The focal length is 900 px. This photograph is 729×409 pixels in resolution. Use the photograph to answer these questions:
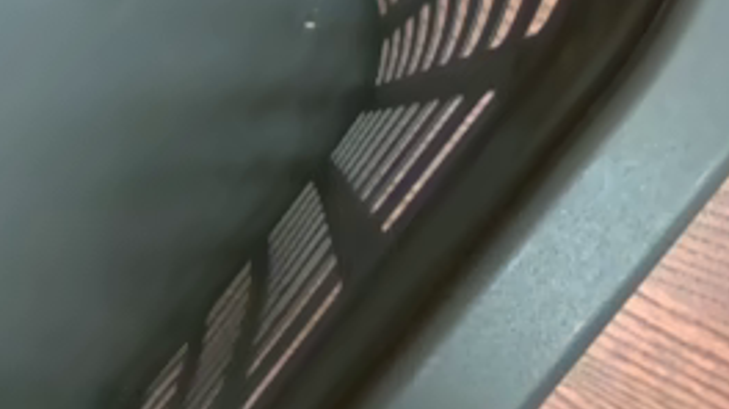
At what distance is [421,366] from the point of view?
9.0 cm

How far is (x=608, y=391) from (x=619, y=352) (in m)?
0.02

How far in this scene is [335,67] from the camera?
36.7cm

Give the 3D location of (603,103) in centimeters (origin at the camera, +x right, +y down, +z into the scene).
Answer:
(2.4, -1.0, 9.0)

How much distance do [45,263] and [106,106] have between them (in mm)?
69

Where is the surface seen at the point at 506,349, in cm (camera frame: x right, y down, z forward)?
(1.4, 1.4, 9.0)

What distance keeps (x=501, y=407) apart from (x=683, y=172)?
30 mm

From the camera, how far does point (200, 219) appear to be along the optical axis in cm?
37.0

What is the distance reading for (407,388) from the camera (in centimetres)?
9.0

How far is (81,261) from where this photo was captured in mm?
370

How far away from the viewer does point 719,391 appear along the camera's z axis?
1.252 feet

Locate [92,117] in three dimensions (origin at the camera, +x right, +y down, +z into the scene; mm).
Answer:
(-110, -36, 366)

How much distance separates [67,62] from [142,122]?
1.53 inches

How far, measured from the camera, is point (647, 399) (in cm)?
38.2

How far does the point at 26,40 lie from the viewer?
36.4cm

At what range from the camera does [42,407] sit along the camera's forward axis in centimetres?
37.3
